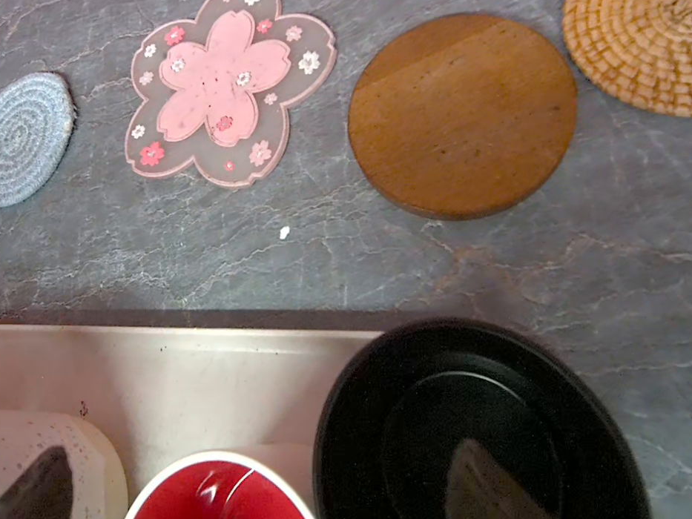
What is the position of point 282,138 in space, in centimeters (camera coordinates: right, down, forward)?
(-3.9, -6.9, 29.3)

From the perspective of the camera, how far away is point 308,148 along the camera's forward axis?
293 millimetres

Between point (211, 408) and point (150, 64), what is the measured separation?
0.230 m

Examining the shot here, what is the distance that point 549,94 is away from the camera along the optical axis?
26.0cm

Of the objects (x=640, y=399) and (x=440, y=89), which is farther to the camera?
(x=440, y=89)

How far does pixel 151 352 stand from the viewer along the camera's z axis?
0.904 feet

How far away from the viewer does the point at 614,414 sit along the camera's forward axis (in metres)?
0.233

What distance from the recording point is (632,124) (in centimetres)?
26.0

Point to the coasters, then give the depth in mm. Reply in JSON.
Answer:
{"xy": [231, 79], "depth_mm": 315}

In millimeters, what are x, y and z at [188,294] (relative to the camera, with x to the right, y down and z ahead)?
(-94, 19, 284)

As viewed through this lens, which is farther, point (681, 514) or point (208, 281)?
point (208, 281)

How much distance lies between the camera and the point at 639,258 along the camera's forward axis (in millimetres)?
245

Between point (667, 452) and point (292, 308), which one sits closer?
point (667, 452)

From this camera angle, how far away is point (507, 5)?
0.949 feet

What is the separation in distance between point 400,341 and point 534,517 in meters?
0.081

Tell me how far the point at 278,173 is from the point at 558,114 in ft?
0.479

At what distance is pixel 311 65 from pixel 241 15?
2.87 inches

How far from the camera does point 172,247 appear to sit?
29.5 cm
